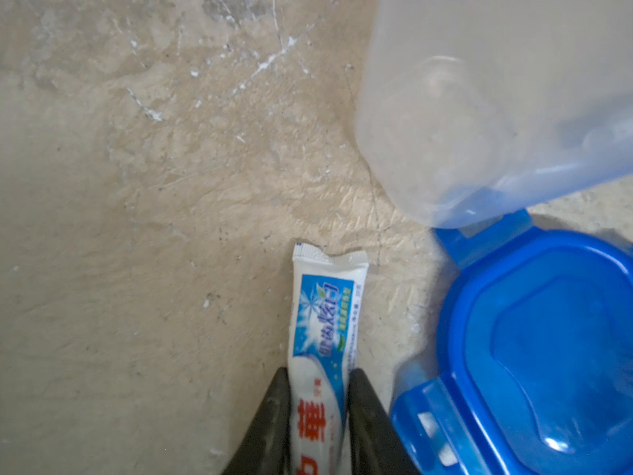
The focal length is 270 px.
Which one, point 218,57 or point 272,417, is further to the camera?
point 218,57

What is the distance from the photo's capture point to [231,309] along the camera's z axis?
0.091 m

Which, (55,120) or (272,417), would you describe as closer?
(272,417)

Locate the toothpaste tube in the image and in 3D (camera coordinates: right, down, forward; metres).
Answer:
(325, 322), at (0.003, 0.024, 0.082)

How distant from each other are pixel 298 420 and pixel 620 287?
0.359 ft

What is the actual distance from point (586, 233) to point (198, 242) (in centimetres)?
13.0

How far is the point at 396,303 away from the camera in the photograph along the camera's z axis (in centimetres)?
9.1

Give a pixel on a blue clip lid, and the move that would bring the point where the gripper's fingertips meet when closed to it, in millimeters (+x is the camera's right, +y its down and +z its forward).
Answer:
(558,349), offset (81, -14, -6)

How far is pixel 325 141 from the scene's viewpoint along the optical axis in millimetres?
96

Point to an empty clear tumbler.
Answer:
(475, 103)

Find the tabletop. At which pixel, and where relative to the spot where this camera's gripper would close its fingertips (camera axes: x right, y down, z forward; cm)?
[105,246], offset (-7.3, -4.7, -0.4)

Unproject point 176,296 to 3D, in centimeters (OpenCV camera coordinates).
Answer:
(-4.7, 1.9, 9.1)

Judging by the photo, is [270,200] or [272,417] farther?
[270,200]

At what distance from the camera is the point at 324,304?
0.083 m

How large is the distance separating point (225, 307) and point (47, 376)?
0.199 feet

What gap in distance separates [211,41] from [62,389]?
0.403 ft

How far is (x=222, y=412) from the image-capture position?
3.45 inches

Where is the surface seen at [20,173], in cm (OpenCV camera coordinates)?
(-10.3, -2.1, 9.4)

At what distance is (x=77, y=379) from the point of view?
8.8 centimetres

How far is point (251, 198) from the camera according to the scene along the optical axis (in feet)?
0.308

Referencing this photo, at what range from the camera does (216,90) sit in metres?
0.097
